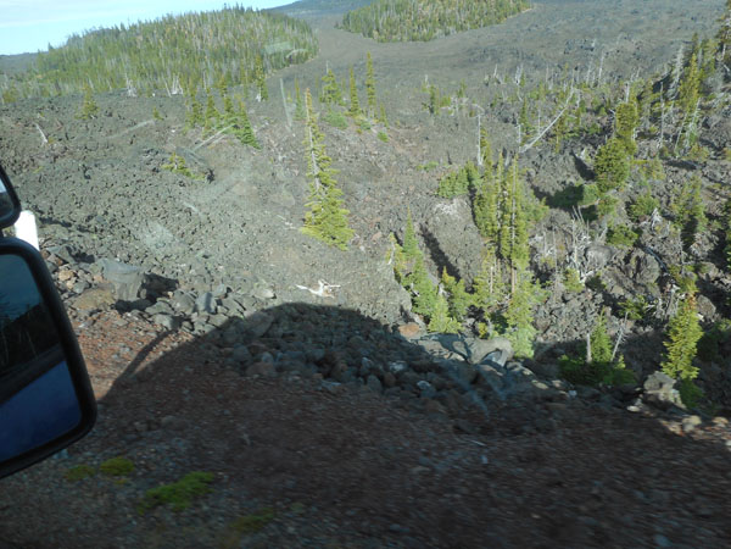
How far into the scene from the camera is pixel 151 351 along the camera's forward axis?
9.26m

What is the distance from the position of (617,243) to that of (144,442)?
50322 mm

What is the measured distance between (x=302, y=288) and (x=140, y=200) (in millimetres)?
10901

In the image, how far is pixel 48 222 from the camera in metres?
18.8

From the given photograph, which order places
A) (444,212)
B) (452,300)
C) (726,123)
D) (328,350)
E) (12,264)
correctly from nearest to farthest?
(12,264), (328,350), (452,300), (444,212), (726,123)

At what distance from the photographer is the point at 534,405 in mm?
8688

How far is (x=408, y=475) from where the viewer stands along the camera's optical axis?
5875mm

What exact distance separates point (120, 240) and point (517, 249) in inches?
1270

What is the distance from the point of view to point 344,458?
6.32 m

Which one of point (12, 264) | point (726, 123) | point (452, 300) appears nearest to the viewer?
point (12, 264)

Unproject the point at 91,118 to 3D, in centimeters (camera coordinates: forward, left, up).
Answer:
(5038, 2994, 1700)

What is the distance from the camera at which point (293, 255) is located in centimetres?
2770

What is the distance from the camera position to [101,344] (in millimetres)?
8961

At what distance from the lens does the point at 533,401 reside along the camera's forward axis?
9016mm

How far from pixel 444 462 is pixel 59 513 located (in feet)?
14.9

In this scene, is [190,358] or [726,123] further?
[726,123]

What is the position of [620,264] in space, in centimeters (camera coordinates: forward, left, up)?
(4575, -2537, 103)

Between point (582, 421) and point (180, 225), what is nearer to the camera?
point (582, 421)

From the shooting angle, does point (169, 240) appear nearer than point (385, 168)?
Yes

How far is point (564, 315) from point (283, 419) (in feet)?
120

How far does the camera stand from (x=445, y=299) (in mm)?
36688

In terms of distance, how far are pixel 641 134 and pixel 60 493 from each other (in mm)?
81718

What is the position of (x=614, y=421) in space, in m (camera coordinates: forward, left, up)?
(7.54, -4.08, -2.40)
